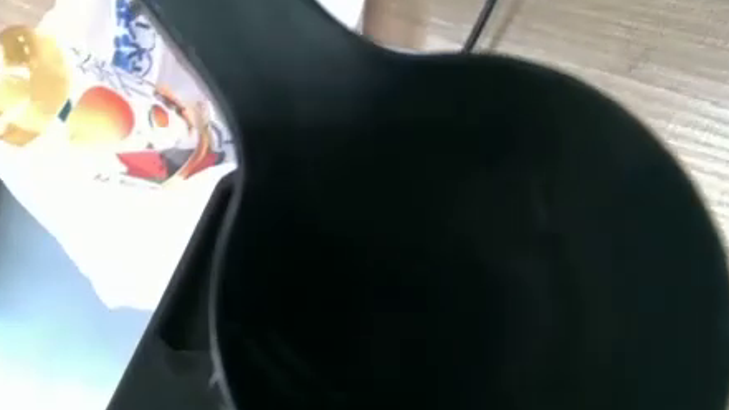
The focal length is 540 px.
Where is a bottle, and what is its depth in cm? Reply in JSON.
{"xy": [50, 96], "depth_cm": 28.9}
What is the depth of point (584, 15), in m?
0.276
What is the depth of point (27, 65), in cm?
28.5
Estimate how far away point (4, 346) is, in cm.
161.1
